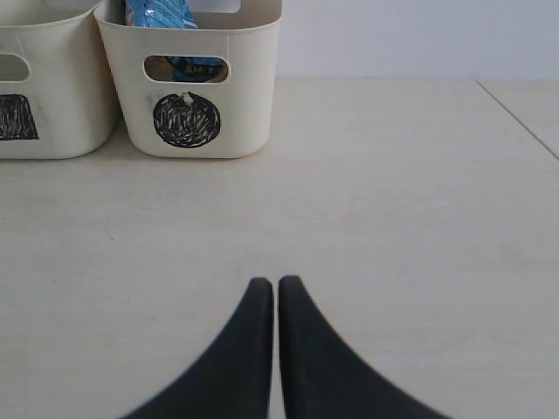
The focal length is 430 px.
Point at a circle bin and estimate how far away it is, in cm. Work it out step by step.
Location: (175, 120)
Edge pixels: (113, 78), (274, 78)
Span in pixels = 274 − 113 = 161 px
Real span ≈ 15.6 cm
Distance = focal length × real span ÷ span in pixels = 430 × 15.6 ÷ 161 = 41.7 cm
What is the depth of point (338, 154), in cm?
48.7
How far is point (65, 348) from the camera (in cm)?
28.3
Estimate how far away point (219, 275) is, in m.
0.336
